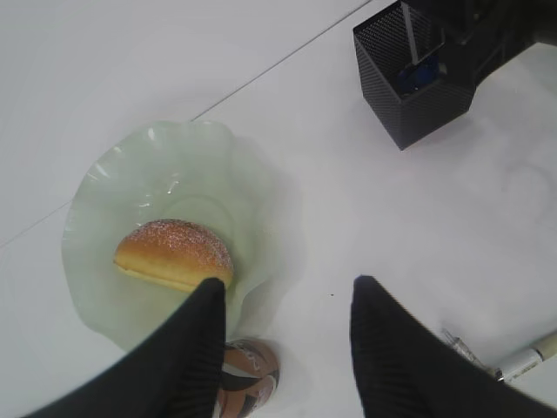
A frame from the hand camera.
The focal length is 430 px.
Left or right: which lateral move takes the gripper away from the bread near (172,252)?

Right

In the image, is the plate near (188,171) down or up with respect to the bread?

Up

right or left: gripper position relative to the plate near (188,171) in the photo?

Right

